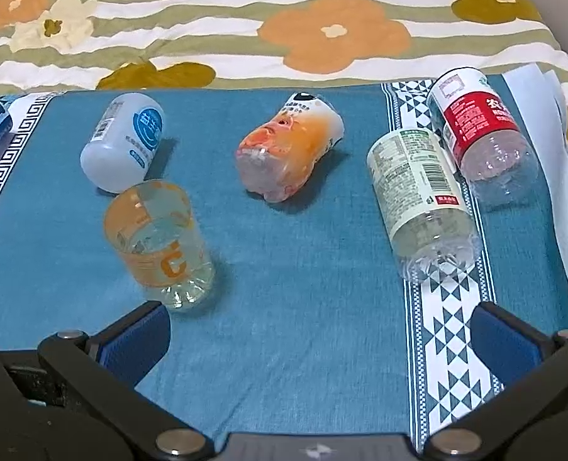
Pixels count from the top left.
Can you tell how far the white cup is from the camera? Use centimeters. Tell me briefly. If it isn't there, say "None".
Approximately 36.4 cm.
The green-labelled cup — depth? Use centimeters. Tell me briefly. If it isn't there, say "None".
Around 30.3 cm.
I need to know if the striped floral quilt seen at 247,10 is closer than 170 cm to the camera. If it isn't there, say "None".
Yes.
